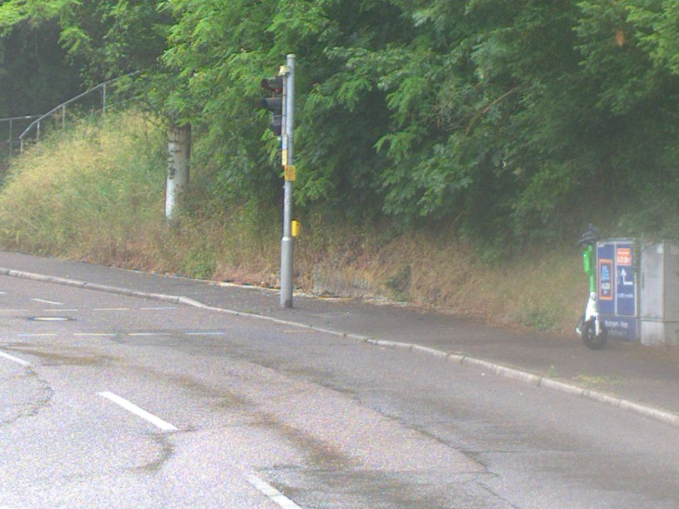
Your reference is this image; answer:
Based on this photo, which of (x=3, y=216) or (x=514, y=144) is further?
(x=3, y=216)

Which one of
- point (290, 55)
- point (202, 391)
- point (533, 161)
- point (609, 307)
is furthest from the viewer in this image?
point (290, 55)

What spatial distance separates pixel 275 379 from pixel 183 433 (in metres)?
4.87

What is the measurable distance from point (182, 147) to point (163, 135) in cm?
351

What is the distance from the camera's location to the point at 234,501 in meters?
14.4

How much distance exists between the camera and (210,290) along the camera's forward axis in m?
36.2

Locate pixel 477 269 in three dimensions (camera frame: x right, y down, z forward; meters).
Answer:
(1.81, 0.20, 33.79)

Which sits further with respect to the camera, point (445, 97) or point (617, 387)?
point (445, 97)

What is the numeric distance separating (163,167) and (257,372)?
66.9 ft

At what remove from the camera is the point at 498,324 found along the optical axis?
30.7 metres

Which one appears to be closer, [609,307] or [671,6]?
[671,6]

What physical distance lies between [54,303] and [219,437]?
1725 centimetres

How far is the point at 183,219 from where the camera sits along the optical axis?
137ft

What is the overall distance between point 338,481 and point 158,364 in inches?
371

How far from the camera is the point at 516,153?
3226 centimetres

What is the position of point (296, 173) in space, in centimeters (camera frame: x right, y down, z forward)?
(-65, -121, 3858)

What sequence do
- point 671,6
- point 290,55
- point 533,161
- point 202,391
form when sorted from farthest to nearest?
1. point 290,55
2. point 533,161
3. point 671,6
4. point 202,391

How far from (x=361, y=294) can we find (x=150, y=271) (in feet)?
17.9

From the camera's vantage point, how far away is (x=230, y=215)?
41.9 meters

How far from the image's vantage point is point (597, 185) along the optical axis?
1208 inches

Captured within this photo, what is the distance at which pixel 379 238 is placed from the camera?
36.6 metres

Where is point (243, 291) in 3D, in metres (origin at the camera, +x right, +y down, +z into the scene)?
(-1.36, 0.52, 36.23)

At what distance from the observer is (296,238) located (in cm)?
3852
